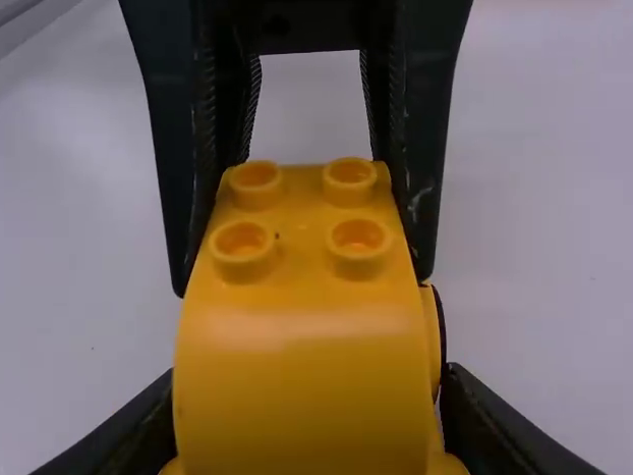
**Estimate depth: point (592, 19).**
Around 0.297 metres

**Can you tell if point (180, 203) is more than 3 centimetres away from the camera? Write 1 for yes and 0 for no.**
1

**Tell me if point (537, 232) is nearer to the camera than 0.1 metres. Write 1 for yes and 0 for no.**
0

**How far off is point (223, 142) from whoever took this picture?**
Around 0.095 metres

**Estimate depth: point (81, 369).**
Around 0.117 metres

